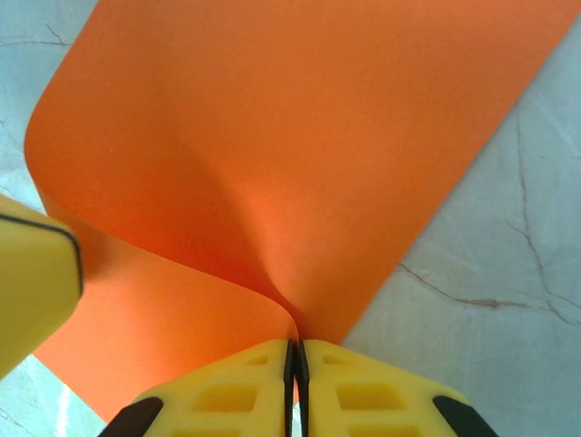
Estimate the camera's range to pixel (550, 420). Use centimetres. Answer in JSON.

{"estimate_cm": 7.4}

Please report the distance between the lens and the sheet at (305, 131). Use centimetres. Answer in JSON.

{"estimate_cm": 7.9}

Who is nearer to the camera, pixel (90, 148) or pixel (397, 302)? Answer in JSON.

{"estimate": "pixel (397, 302)"}

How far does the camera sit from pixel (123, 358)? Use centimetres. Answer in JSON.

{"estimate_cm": 12.1}

